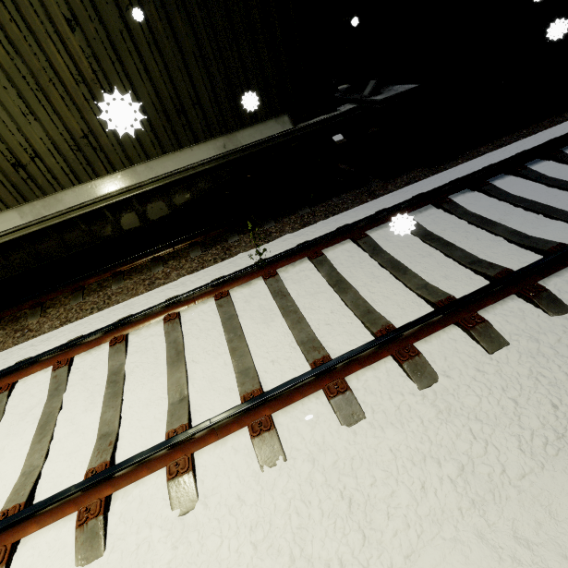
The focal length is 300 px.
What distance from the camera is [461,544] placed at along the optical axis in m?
1.94

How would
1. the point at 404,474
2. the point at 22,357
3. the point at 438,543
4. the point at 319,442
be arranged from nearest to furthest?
1. the point at 438,543
2. the point at 404,474
3. the point at 319,442
4. the point at 22,357

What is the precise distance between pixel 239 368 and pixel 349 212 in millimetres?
3710

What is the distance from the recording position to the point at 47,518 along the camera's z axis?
2499 mm

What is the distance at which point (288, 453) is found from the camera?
251cm

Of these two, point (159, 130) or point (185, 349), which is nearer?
point (185, 349)

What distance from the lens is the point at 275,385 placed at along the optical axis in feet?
9.93

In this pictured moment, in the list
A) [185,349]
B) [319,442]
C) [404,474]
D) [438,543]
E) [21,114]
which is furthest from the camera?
[21,114]

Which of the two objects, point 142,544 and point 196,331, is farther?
point 196,331

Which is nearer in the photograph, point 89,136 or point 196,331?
point 196,331

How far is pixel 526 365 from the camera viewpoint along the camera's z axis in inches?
102

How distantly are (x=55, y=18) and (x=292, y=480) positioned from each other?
234 inches

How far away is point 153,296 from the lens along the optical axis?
16.5ft

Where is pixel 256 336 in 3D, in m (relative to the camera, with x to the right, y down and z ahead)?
(-0.34, 0.65, 3.64)

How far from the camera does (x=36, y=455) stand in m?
3.10

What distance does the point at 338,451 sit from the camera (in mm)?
2435

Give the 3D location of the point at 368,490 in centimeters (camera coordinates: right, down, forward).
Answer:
(63, 155, 223)

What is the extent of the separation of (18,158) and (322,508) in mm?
5888

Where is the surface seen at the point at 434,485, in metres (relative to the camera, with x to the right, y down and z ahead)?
(1.10, 1.47, 2.16)

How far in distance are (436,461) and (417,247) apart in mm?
2801

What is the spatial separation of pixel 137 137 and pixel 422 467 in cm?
560

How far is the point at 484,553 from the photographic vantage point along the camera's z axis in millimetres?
1889

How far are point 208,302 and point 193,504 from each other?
249 cm
